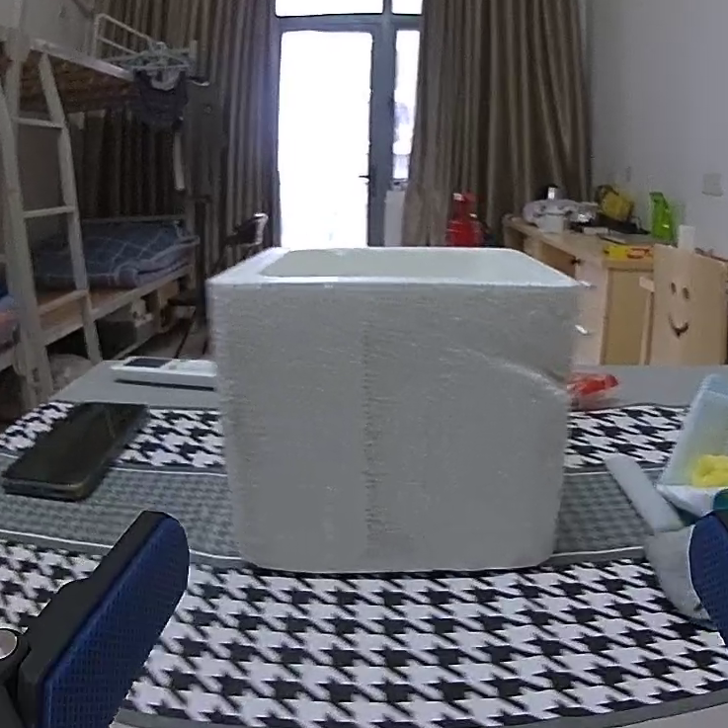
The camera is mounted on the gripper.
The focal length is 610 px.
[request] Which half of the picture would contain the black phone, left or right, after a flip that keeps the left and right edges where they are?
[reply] left
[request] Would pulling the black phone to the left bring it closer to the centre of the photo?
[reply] no
